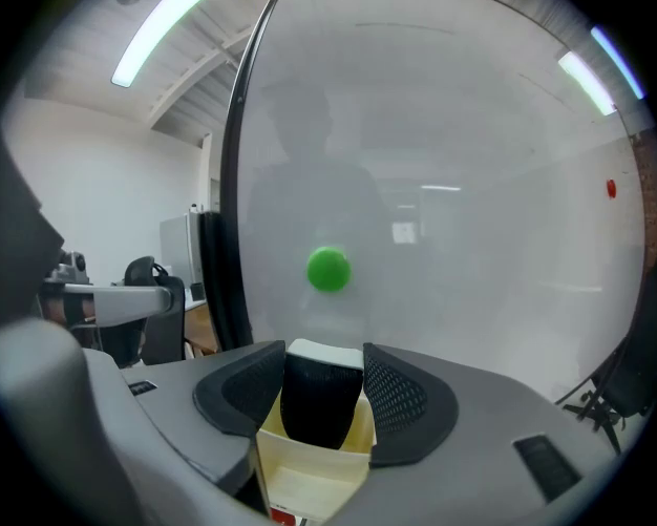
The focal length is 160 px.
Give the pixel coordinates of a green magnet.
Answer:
[330, 269]

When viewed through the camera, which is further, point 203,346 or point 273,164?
point 203,346

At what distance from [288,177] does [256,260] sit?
7.4 cm

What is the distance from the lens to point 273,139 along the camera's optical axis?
0.112 meters

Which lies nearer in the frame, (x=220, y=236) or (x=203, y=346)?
(x=220, y=236)

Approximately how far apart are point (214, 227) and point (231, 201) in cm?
2.7

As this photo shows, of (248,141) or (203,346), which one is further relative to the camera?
(203,346)

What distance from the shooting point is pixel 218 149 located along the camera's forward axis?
2.299 m

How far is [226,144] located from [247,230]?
8.4 centimetres

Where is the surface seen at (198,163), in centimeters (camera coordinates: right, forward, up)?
(-241.1, 216.7, 186.6)

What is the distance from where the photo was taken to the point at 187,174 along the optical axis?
199.7 centimetres

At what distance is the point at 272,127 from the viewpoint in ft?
0.361

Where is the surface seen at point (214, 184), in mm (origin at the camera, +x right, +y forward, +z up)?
(-2070, 2348, 1438)

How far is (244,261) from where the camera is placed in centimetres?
13.0

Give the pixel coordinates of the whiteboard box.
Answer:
(311, 463)

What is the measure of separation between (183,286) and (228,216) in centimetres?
86.3

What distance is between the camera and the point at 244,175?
0.120 meters

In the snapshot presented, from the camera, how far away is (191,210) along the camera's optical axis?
1705mm

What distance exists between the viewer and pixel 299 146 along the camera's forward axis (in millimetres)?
110
